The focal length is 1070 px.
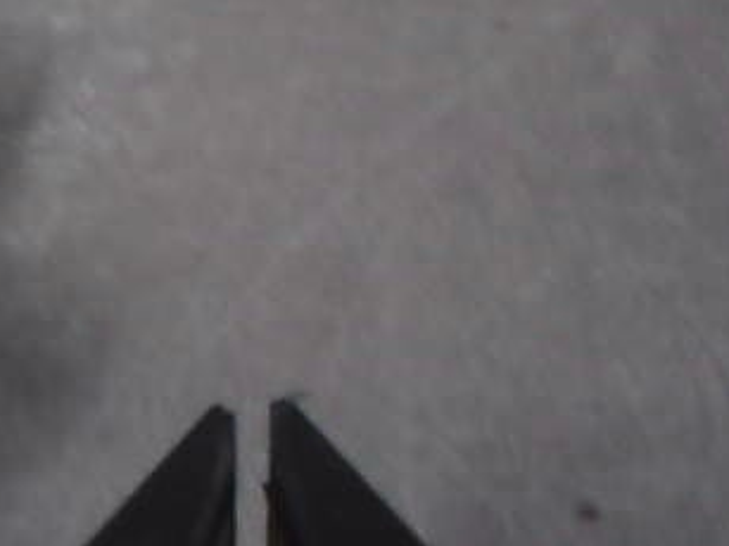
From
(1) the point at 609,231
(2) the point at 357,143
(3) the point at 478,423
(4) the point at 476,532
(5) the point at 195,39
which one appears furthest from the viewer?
(5) the point at 195,39

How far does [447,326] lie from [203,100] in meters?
0.15

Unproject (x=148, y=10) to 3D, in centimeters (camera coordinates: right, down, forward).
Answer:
(-9.4, -11.4, 45.2)

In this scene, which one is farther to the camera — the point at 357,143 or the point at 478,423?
the point at 357,143

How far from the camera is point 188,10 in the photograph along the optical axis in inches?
17.82

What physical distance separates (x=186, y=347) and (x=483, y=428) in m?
0.08

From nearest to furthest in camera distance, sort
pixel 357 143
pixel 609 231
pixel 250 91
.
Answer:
pixel 609 231 → pixel 357 143 → pixel 250 91

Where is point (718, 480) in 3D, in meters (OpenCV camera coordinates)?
(0.083, 0.049, 0.271)

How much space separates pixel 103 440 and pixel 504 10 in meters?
0.27

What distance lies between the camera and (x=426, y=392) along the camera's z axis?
11.34 inches

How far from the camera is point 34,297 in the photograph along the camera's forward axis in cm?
31.0

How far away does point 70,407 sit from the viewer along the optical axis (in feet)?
0.92

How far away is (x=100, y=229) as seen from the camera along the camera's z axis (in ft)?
1.10

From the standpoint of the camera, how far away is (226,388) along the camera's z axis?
0.29 metres

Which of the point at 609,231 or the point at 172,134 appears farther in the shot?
the point at 172,134

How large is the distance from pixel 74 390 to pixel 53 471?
0.03 meters

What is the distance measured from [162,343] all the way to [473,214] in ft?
0.36

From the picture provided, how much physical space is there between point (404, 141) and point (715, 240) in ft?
0.35

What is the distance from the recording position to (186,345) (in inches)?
11.72

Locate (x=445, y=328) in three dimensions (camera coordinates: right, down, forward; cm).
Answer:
(2.2, 1.5, 30.7)

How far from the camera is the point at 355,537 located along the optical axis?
0.302 ft

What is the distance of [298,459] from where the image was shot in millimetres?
107

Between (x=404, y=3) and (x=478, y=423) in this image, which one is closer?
(x=478, y=423)
